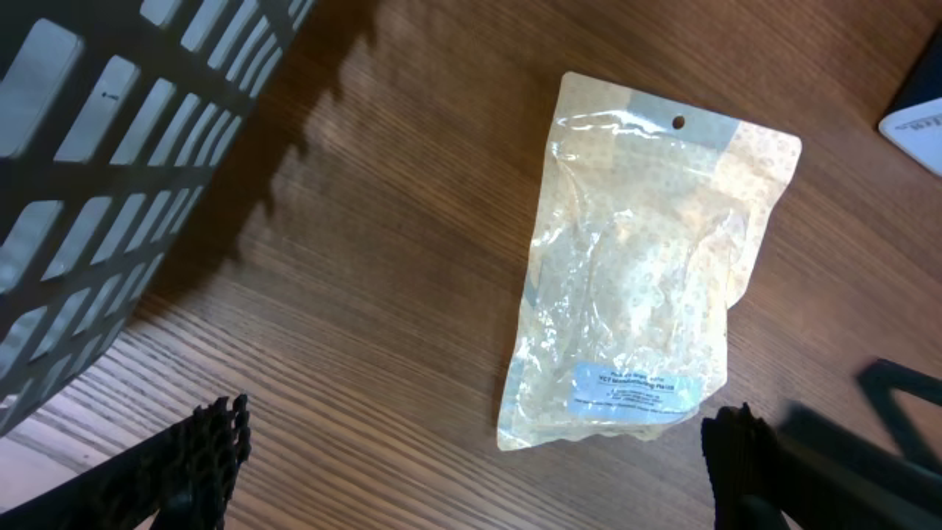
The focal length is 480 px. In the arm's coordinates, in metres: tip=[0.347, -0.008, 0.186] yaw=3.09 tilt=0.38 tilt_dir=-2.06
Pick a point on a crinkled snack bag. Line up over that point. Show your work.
Crinkled snack bag: pixel (668, 174)
Spot straight below the gripper: (416, 283)
Error right in the image ~ 0.150 m
Error up in the image ~ 0.067 m
Image right, in the arm's axes = (cos(yaw), sin(yaw)) = (cos(3.09), sin(3.09)) = (-0.999, 0.052)
Image up, in the arm's axes = (-sin(yaw), cos(yaw)) = (-0.052, -0.999)
Move = error right * image right + error up * image up = 0.150 * (-0.999, 0.052) + 0.067 * (-0.052, -0.999) = (-0.153, -0.059) m
Target = tip + move = (0.347, -0.008) + (-0.153, -0.059) = (0.194, -0.067) m
Distance to move = sqrt((-0.153)**2 + (-0.059)**2) = 0.164 m
Lined up before the move (within 0.02 m)? 0.164 >= 0.02, so no
